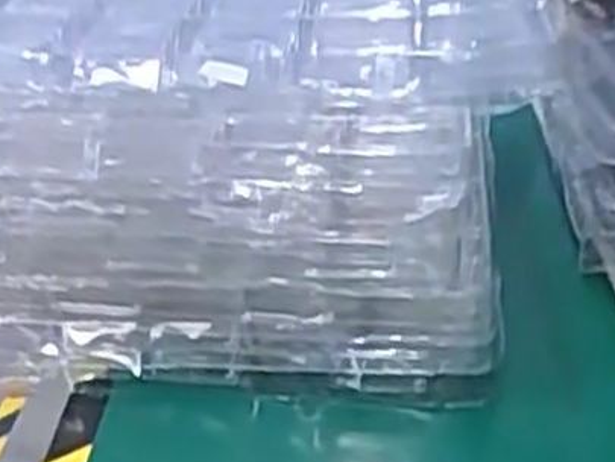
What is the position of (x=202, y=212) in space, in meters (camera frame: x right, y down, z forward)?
(-0.050, -0.009, 0.569)

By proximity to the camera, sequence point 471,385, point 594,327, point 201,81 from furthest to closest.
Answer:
point 594,327
point 471,385
point 201,81

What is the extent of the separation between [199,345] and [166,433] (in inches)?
2.17

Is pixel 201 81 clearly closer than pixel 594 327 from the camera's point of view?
Yes

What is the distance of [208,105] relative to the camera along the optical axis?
0.574m

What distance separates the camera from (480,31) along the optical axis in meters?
0.660

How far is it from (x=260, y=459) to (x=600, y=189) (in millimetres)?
280

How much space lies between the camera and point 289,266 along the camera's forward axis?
0.587 meters

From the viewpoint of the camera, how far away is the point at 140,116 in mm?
592

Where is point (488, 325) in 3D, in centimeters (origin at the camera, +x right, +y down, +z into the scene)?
(9.0, 4.8, 60.2)

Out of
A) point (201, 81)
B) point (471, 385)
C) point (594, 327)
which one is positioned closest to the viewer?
point (201, 81)

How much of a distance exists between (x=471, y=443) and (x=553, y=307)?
169 mm

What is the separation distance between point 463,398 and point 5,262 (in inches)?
9.47

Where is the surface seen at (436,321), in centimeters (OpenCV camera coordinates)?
(6.3, 4.5, 59.1)

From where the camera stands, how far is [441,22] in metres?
0.655

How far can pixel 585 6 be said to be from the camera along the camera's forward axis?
992mm

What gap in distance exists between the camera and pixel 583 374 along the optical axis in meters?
0.735

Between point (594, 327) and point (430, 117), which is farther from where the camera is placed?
point (594, 327)

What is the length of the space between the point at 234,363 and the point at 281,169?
0.110 metres

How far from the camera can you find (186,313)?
23.73 inches

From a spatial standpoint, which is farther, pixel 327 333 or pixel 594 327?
pixel 594 327

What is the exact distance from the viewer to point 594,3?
985mm

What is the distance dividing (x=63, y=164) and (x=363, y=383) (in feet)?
0.609
